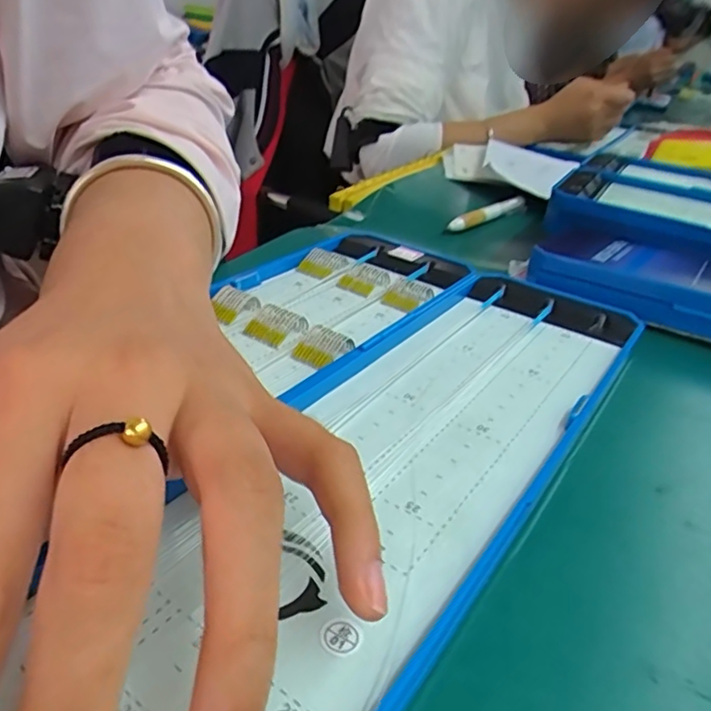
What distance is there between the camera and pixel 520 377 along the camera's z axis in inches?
9.94

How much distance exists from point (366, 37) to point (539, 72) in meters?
0.27

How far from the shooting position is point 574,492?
1.449ft

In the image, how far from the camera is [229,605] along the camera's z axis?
4.20 inches

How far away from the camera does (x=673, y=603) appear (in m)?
0.41

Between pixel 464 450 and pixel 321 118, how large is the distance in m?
0.96

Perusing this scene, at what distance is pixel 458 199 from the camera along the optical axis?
22.50 inches

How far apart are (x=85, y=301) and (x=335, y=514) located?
0.308 ft

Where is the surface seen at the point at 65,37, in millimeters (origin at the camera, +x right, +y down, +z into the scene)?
(-128, -140, 266)

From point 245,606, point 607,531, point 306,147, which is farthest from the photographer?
point 306,147

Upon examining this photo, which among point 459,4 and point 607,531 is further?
point 459,4

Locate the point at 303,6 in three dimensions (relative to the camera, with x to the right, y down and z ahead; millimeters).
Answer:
(-88, -590, 1018)

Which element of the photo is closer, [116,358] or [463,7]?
[116,358]

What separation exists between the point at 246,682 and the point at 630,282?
0.901 feet

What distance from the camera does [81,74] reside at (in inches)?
10.96

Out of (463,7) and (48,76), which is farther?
(463,7)

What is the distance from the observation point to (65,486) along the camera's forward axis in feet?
0.37

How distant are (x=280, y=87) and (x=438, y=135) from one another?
31.5cm

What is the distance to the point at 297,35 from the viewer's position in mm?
1009

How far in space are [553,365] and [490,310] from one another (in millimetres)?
56

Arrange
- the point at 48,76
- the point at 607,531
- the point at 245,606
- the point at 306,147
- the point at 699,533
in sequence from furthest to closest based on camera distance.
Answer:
the point at 306,147 > the point at 607,531 > the point at 699,533 > the point at 48,76 > the point at 245,606

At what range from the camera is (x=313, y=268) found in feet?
1.07

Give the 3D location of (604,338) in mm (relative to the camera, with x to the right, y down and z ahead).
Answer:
(117, -8, 283)
